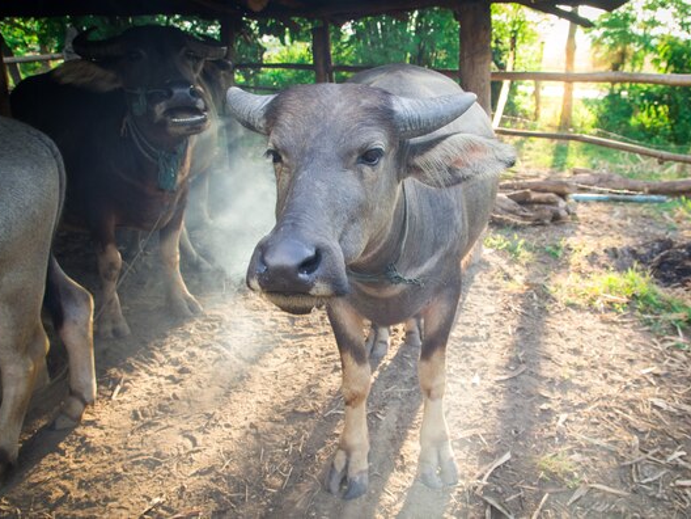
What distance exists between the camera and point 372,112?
194 cm

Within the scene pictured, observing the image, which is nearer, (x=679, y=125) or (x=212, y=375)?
(x=212, y=375)

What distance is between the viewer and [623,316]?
391 centimetres

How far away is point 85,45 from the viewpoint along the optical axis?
3.83 meters

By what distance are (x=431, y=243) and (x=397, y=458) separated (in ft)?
3.75

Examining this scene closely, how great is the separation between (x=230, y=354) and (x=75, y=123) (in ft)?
7.07

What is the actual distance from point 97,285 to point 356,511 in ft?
10.7

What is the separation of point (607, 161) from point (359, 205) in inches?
321

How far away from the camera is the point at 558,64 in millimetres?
27040

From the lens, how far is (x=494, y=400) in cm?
311

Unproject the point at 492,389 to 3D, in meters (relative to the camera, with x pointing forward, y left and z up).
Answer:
(3.21, -0.90, -0.80)

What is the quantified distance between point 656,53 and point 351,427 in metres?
12.3

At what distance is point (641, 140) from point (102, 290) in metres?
10.6

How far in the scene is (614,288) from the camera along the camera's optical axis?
4.20 m

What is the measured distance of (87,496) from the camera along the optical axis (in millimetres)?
2555

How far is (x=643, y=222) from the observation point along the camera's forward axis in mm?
5699

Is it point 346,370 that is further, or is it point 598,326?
point 598,326

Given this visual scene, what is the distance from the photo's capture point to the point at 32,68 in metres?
11.5

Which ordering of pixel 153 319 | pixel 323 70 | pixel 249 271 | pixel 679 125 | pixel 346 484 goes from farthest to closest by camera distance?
1. pixel 679 125
2. pixel 323 70
3. pixel 153 319
4. pixel 346 484
5. pixel 249 271

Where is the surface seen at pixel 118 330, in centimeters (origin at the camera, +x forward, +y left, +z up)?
(390, 168, -53)

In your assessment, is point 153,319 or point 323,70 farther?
point 323,70

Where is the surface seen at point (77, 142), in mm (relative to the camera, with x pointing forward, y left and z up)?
(3952, 2006, 878)

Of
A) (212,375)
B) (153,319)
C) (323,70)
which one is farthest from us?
(323,70)
